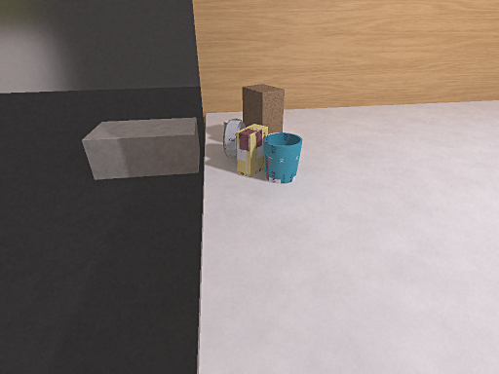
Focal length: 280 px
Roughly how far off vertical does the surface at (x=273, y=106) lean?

0°.

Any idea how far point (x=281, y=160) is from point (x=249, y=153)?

69 mm.

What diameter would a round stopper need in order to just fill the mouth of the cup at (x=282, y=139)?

69 mm.

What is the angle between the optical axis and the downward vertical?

60°.

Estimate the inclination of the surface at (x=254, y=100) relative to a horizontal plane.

90°.

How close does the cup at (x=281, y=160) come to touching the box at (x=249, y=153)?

11 mm.

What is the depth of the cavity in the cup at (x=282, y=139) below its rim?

80 mm.

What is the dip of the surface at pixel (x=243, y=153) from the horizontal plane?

90°.

